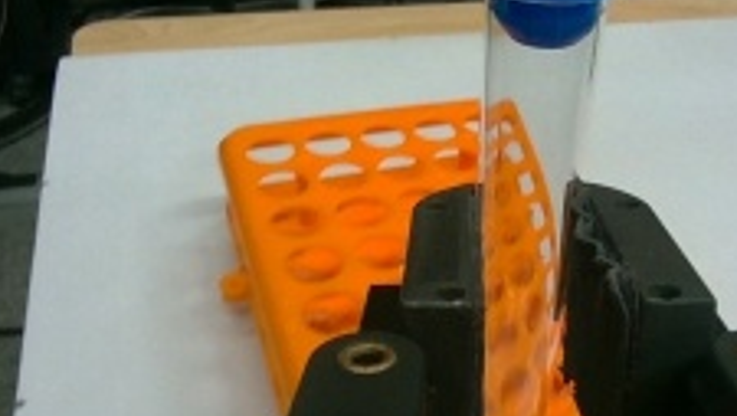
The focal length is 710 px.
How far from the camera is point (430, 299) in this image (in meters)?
0.08

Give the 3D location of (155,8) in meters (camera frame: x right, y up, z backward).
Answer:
(-0.556, 0.529, -1.981)

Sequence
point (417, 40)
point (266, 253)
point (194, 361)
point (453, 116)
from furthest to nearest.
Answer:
point (417, 40) > point (453, 116) > point (194, 361) > point (266, 253)

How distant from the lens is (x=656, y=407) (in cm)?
7.4

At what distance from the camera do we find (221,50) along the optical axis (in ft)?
1.47

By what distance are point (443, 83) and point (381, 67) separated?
0.136 ft

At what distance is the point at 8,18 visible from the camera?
1378mm

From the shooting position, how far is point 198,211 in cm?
32.8

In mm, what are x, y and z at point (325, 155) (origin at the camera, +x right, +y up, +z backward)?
(-15, 20, -280)

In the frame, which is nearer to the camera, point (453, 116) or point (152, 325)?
point (152, 325)

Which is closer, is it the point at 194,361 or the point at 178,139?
the point at 194,361

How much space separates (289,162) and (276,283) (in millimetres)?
67

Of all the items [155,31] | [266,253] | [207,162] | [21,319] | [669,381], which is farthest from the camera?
[21,319]

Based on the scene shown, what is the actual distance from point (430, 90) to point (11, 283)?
1001 millimetres

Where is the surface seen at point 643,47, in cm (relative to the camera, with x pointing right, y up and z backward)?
(19.4, 11.3, -48.4)

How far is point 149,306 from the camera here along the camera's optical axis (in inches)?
11.10

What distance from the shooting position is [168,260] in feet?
0.99

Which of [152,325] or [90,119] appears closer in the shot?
[152,325]

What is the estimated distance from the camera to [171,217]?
323 mm

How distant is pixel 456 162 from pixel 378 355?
0.699 ft

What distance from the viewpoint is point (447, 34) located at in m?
0.53

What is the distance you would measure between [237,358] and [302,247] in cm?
5.5

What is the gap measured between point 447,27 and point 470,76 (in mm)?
112
